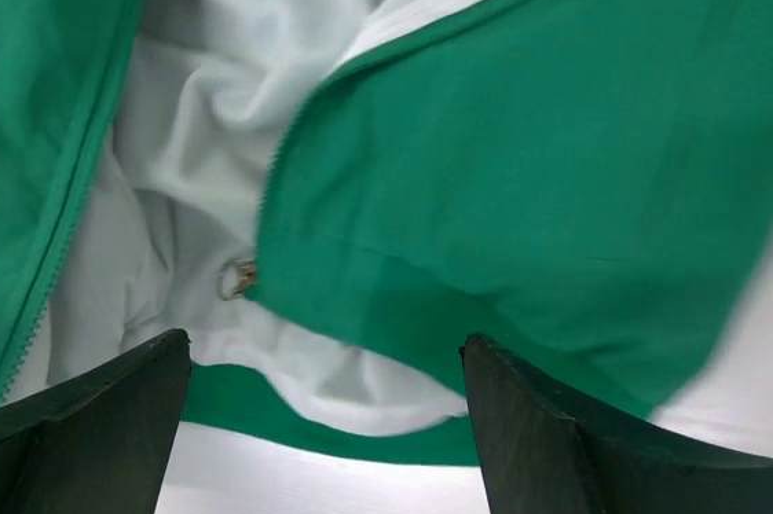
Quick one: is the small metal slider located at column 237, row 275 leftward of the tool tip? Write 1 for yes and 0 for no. 1
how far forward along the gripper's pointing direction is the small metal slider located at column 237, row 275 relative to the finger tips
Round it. 4 inches
